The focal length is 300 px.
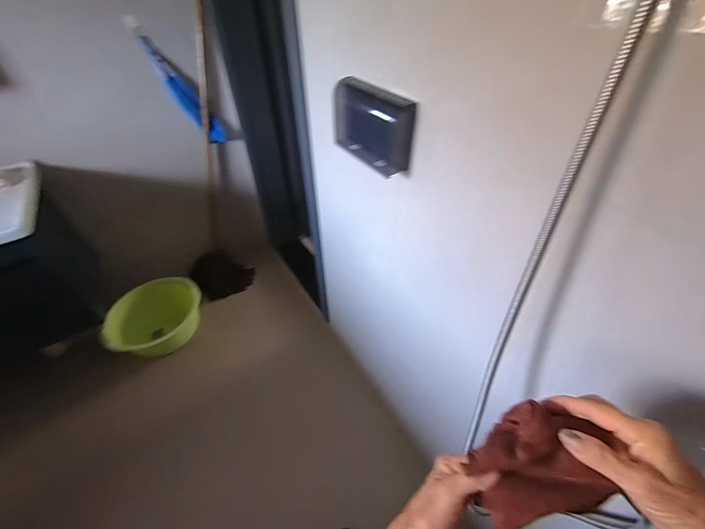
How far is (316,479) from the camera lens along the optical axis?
124.6cm

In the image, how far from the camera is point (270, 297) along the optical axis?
5.979ft

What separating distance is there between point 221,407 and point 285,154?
1224 mm

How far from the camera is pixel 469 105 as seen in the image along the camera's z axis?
762 millimetres

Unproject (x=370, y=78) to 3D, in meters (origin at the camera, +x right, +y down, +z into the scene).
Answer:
(0.047, -0.480, 0.787)

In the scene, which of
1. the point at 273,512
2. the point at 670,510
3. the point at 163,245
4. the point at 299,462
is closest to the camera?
the point at 670,510

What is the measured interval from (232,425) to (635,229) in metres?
1.227

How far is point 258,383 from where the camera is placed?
4.085 ft

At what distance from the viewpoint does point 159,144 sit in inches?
62.33

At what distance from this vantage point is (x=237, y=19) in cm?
119.8

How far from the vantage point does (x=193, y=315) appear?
1.575 m

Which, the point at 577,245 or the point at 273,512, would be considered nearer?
the point at 577,245

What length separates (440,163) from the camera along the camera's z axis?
2.781ft

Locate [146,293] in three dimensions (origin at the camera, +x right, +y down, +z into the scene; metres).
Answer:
(-1.065, 0.152, 1.578)

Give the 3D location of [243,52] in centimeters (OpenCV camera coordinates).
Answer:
(-45.7, -88.9, 127.7)

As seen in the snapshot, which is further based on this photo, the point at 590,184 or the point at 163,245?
the point at 163,245

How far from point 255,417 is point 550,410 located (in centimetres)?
112.8

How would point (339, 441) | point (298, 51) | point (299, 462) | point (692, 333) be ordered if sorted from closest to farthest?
1. point (692, 333)
2. point (298, 51)
3. point (299, 462)
4. point (339, 441)

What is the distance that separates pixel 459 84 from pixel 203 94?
45.51 inches

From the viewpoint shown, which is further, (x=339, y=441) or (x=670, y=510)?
(x=339, y=441)

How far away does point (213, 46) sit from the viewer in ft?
4.092

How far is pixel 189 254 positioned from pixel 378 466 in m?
1.694

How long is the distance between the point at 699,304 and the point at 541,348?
0.203 meters
